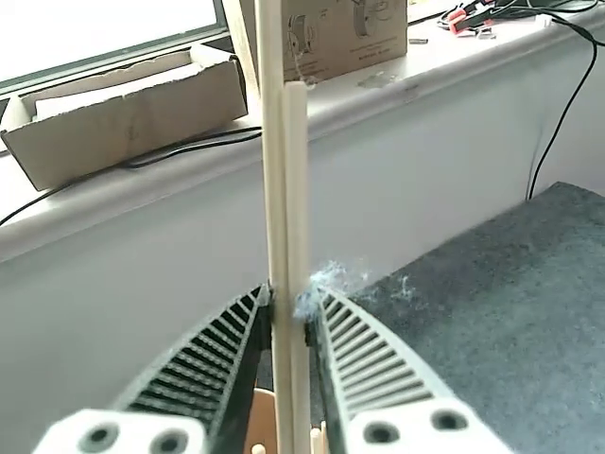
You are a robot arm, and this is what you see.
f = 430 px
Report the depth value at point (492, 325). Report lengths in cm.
Somewhere near 48.1 cm.
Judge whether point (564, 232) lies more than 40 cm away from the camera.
Yes.
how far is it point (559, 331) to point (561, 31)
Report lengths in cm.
It's about 35.6 cm.
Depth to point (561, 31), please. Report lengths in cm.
It's 51.8 cm away.
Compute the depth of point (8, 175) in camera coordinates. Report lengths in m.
Close to 0.377 m.
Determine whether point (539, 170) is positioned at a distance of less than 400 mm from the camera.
No.
